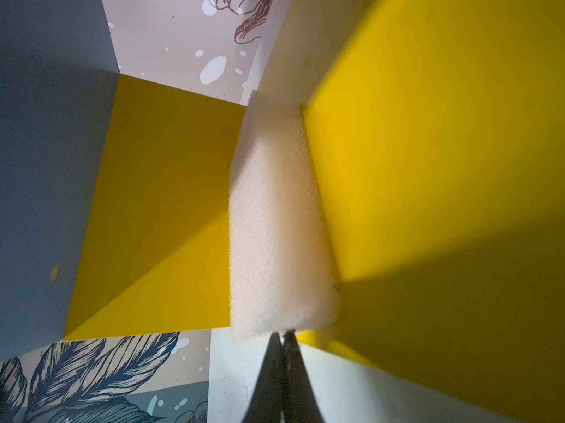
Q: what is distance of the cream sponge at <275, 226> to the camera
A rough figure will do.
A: 0.09 m, roughly.
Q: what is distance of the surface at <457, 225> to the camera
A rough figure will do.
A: 0.05 m, roughly.
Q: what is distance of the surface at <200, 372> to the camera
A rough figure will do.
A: 0.51 m, roughly.
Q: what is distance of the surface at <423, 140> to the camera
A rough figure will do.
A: 0.06 m, roughly.
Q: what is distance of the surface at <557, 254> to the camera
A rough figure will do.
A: 0.04 m, roughly.
